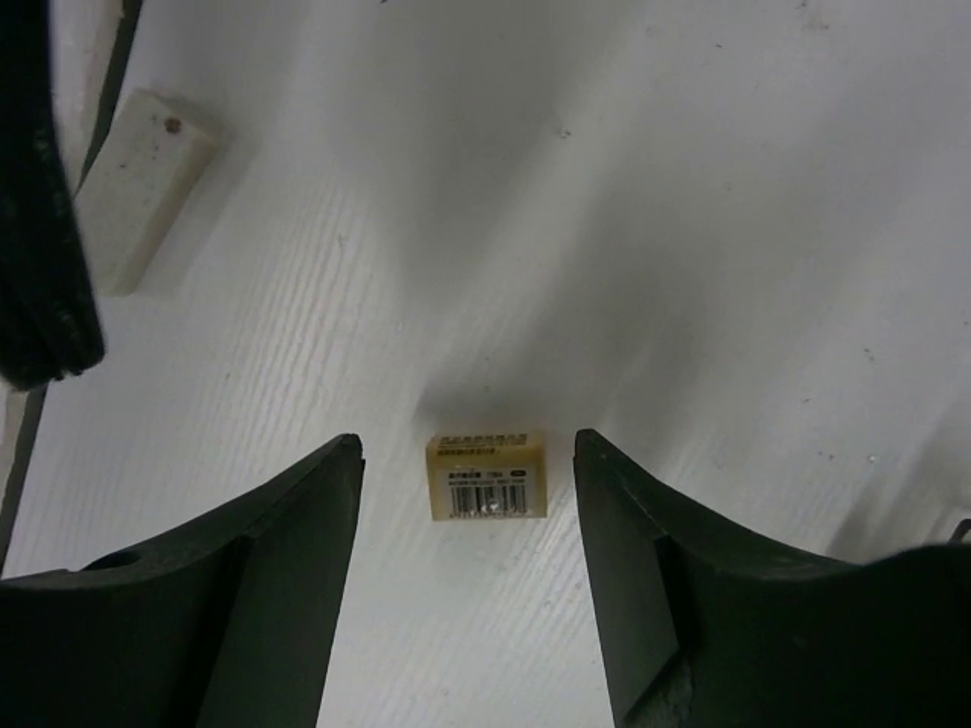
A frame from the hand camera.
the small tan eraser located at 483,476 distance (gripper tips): 1.7 centimetres
